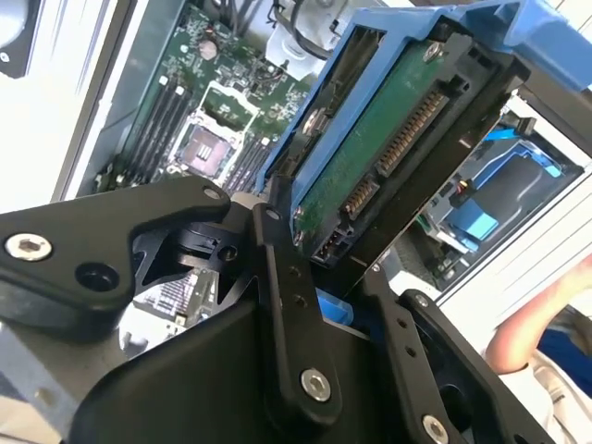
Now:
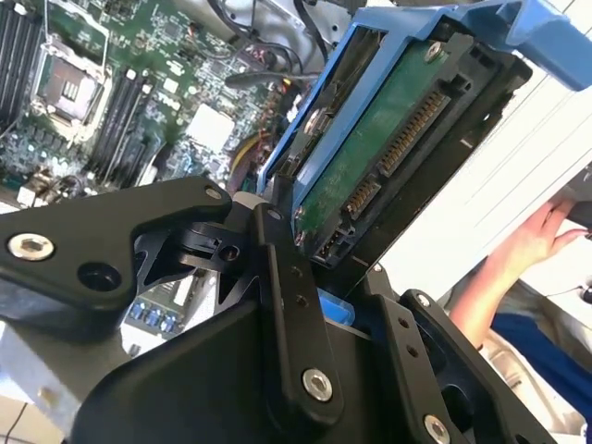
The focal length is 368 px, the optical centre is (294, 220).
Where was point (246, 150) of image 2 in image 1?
hidden
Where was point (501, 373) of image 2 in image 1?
[544, 387]
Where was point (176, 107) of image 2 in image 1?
hidden
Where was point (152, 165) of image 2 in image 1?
hidden
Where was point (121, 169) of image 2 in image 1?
hidden
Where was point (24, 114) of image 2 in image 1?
[159, 167]
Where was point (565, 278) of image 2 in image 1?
out of view
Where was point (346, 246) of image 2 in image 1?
moved
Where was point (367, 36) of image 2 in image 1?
on the gripper
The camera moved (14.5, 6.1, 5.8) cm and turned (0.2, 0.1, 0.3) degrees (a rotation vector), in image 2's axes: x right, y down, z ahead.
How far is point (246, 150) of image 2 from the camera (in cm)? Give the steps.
Same point in image 1: hidden, so can't triangulate
Depth ≈ 40.0 cm
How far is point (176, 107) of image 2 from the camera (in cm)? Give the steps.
Same point in image 1: hidden, so can't triangulate
Depth ≈ 44.1 cm
